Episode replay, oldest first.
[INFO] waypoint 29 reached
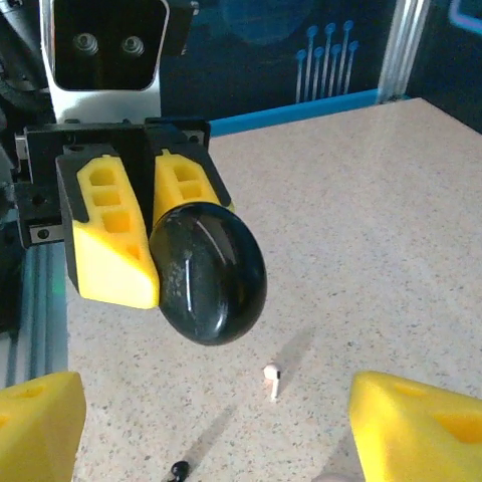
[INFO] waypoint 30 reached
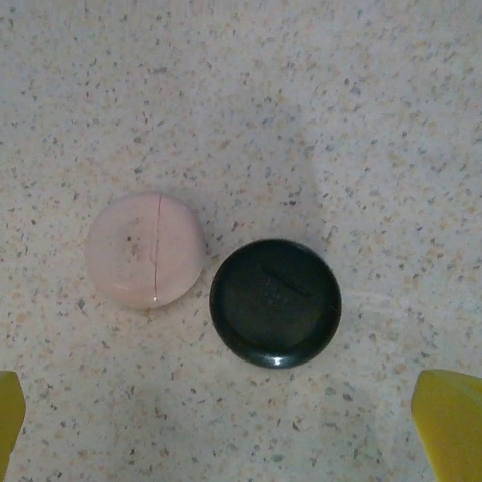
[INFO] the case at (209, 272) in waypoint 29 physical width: 1.4 inches.
